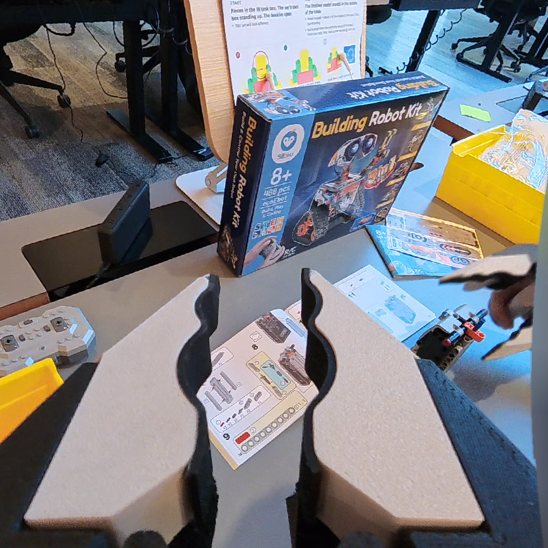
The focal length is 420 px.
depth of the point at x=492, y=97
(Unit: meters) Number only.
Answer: 1.327
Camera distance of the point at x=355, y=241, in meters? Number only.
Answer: 0.700
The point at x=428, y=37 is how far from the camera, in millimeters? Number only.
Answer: 3344
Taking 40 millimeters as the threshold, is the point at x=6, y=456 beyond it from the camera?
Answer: Yes.
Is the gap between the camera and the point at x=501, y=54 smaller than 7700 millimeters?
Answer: Yes.
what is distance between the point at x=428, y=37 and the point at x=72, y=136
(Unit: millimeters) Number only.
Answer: 2673
